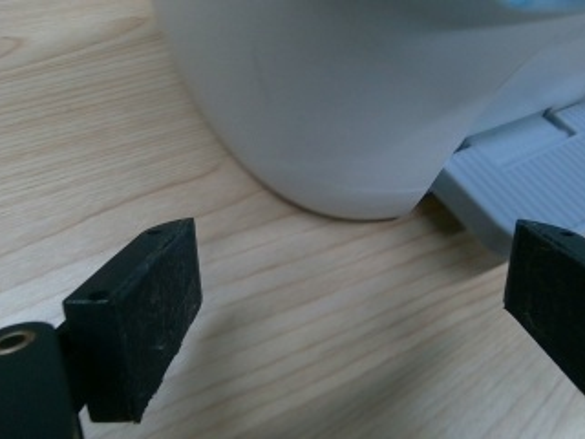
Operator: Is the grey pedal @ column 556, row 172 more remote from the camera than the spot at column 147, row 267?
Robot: yes
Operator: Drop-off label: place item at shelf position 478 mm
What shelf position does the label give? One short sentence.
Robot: The label gives a shelf position of 478 mm.
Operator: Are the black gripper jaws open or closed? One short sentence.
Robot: The black gripper jaws are open.
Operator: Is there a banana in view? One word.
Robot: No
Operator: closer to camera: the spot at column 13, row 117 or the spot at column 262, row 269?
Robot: spot at column 262, row 269
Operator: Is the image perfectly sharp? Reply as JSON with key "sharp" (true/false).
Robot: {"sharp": false}
